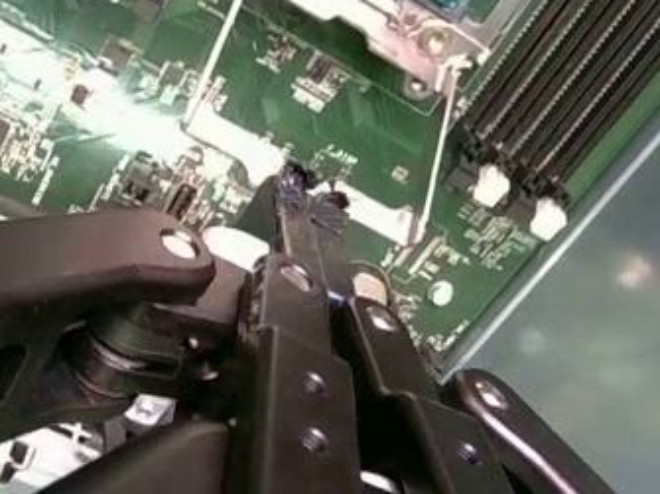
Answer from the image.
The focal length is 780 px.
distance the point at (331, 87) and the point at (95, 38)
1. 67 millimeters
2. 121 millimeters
1. 67 millimeters
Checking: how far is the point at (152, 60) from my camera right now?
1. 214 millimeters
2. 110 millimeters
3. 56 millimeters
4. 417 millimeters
1. 214 millimeters
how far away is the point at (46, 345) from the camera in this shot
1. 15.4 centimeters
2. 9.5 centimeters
2. 9.5 centimeters
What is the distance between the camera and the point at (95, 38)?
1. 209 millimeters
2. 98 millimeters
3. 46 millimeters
1. 209 millimeters
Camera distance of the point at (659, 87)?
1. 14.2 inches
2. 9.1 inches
2. 9.1 inches
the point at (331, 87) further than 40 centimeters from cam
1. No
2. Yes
1. No
